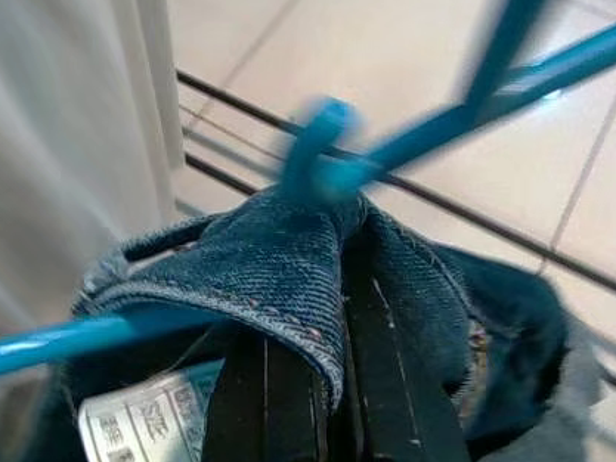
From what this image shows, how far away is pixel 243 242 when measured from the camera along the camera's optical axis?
89 millimetres

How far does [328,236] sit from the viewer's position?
3.51 inches

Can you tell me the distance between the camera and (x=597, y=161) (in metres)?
0.875

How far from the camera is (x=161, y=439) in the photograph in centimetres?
10.3

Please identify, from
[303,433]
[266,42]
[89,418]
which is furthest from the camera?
[266,42]

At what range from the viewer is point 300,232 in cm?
9.0

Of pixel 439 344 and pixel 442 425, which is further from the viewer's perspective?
pixel 439 344

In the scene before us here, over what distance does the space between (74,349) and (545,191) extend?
844 mm

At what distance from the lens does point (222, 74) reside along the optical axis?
0.902 metres

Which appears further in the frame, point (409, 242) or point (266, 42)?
point (266, 42)

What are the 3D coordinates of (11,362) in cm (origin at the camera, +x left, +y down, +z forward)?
(4.8, 2.1, 9.3)

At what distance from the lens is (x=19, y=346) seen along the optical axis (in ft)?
0.306

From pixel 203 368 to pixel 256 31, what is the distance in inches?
35.40

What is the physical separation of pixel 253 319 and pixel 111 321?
34 millimetres

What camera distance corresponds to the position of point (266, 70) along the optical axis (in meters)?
0.900

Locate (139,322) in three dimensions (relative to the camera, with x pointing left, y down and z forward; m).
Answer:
(0.028, 0.015, 0.096)

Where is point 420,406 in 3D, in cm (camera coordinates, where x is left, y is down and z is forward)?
(-1.3, 2.1, 7.3)

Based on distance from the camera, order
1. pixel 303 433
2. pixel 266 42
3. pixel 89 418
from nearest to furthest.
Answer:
pixel 303 433 < pixel 89 418 < pixel 266 42

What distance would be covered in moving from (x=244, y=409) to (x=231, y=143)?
803mm

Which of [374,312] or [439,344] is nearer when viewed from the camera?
[374,312]

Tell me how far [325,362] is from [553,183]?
0.860 meters

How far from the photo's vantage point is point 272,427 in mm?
67
